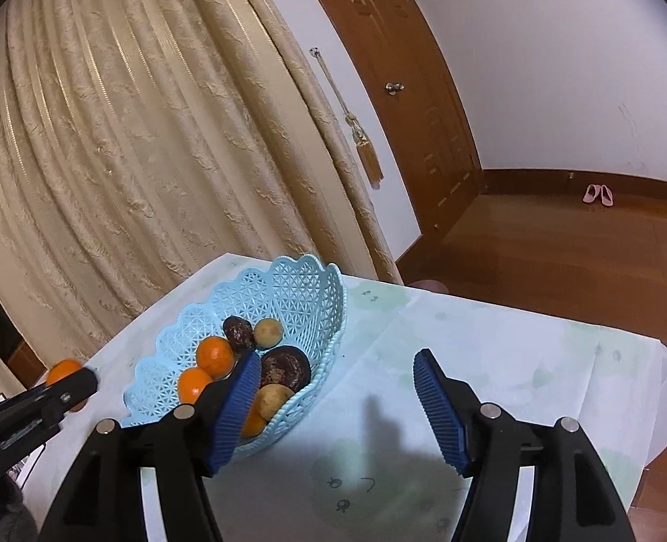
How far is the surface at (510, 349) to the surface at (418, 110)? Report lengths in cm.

166

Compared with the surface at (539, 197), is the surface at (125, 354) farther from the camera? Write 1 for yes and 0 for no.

0

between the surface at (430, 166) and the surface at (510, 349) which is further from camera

surface at (430, 166)

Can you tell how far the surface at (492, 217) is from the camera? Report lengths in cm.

172

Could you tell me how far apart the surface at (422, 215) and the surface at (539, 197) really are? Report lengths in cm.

103

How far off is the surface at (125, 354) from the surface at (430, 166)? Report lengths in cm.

166

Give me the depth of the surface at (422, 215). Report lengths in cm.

153

